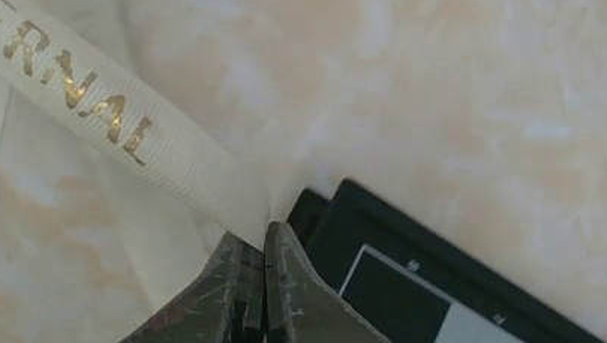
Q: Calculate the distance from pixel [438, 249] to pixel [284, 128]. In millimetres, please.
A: 70 mm.
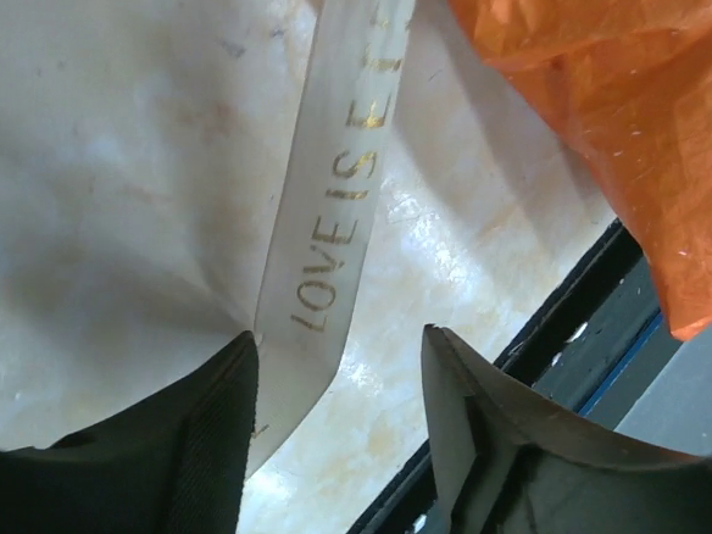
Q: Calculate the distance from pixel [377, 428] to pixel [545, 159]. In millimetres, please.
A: 124 mm.
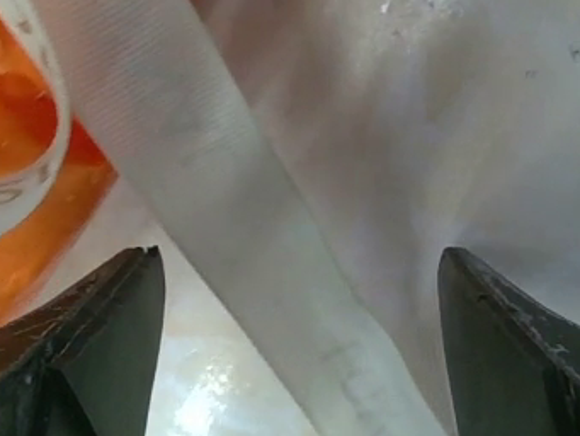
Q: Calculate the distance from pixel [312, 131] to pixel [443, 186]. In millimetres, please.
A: 30 mm.
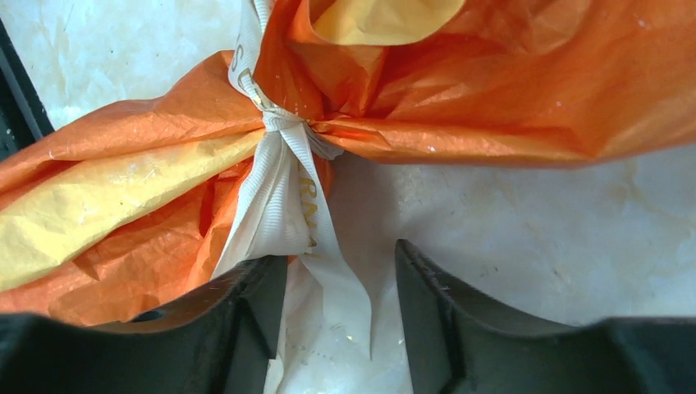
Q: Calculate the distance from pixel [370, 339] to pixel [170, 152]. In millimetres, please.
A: 115 mm.
